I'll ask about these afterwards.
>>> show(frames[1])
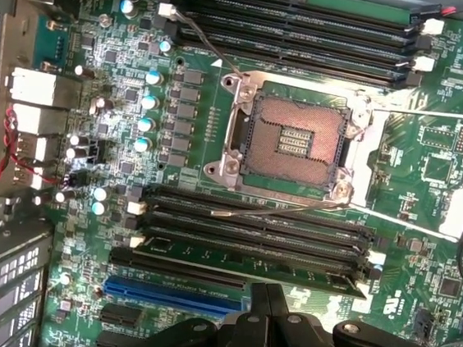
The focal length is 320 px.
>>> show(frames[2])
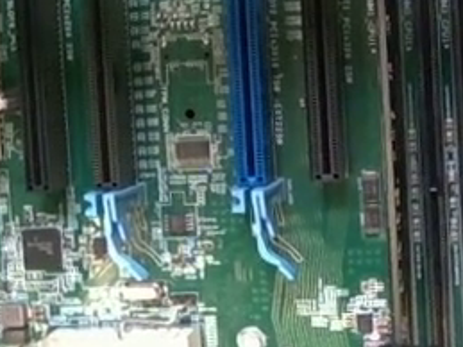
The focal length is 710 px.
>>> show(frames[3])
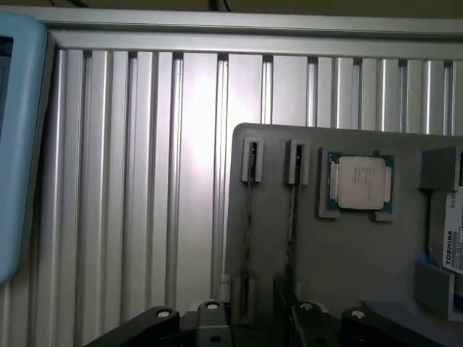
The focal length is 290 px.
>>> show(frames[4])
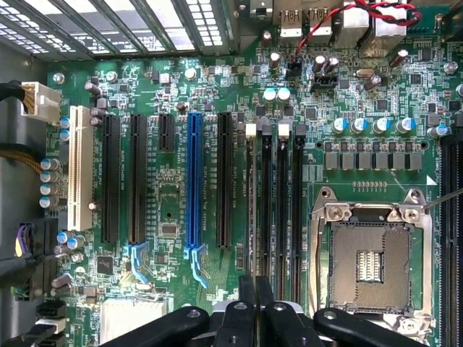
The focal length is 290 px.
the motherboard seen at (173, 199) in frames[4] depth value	202 mm
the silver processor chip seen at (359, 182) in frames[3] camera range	227 mm
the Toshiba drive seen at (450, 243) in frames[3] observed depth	209 mm
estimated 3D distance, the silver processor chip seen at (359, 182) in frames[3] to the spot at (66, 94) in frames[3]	259 mm
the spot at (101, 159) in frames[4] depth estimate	207 mm
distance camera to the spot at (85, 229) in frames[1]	217 mm
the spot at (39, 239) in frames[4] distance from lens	193 mm
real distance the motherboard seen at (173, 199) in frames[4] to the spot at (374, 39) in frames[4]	161 mm
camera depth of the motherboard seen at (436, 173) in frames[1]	201 mm
